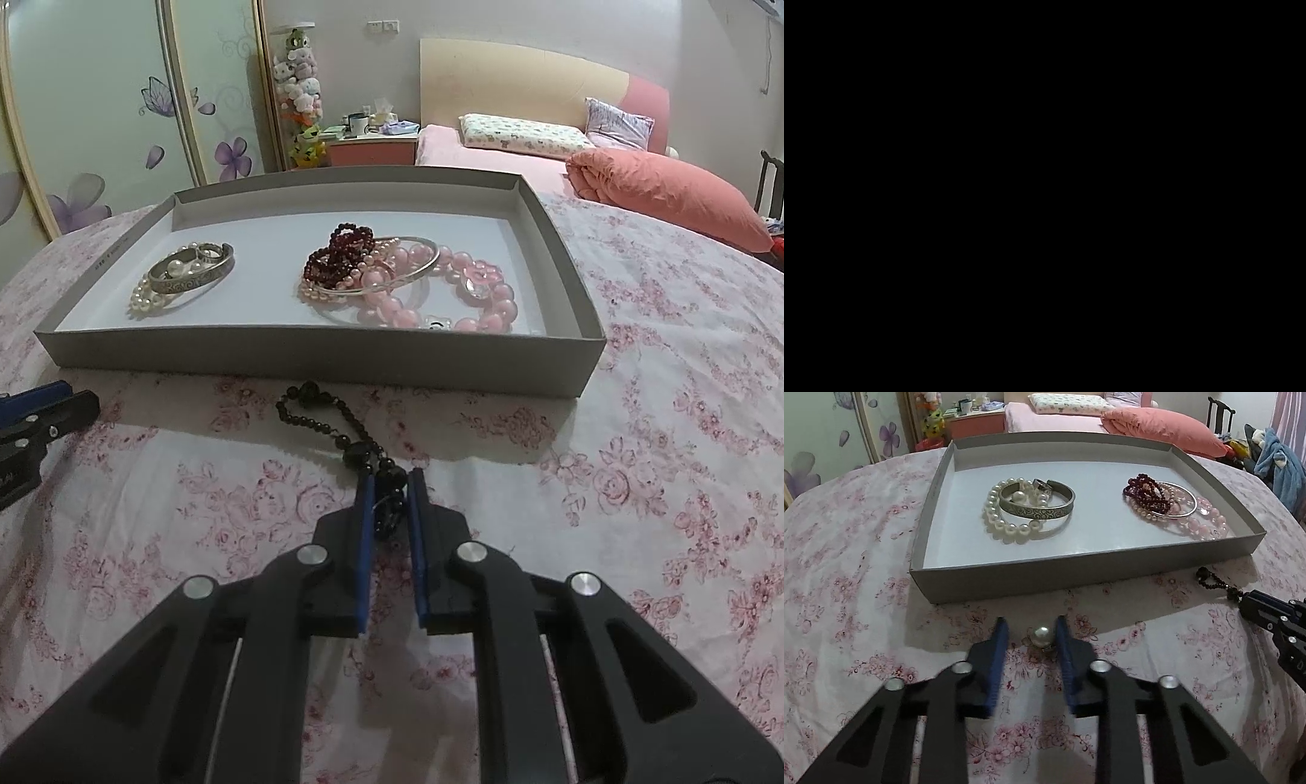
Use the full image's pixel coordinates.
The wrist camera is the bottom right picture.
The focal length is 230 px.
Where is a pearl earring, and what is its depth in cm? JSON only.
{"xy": [1043, 636], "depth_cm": 11.7}
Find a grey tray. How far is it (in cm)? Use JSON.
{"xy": [1032, 581], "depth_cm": 12.9}
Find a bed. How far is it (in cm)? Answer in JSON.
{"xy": [1092, 421], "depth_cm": 133.6}
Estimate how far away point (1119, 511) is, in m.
0.198
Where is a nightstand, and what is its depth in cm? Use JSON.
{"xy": [973, 421], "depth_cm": 150.8}
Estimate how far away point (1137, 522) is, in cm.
18.8
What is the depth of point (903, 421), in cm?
145.5
